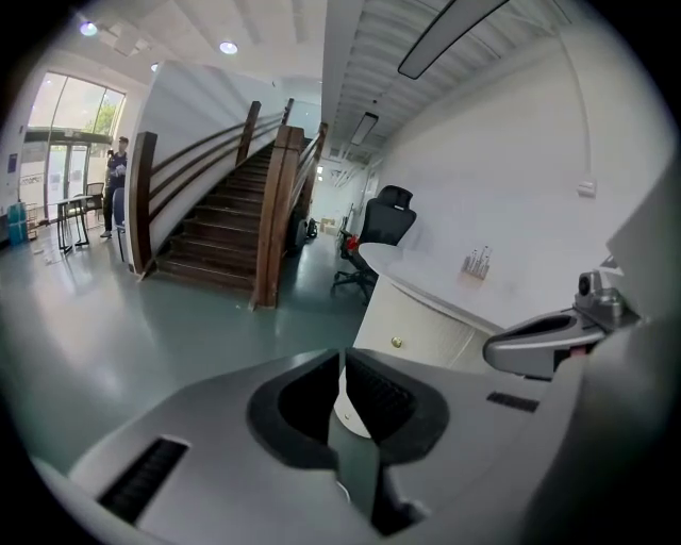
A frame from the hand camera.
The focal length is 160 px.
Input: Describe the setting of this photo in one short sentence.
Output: It is a bright indoor lobby or office space with white walls and a shiny grey-green floor.
Input: I'm wondering how far the wooden staircase at (230, 234) is from the surface at (434, 246).
Output: 2.06 m.
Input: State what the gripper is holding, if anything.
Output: nothing clearly visible
Input: In terms of depth, which comes first from the camera: the small brass knob at (396, 344) or the wooden staircase at (230, 234)?
Output: The small brass knob.
Input: Depth to the surface at (277, 252), please.
Output: 1.07 m.
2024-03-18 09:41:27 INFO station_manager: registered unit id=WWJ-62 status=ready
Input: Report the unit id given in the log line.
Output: The unit id is WWJ-62.
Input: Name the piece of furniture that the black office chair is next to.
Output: a white curved desk
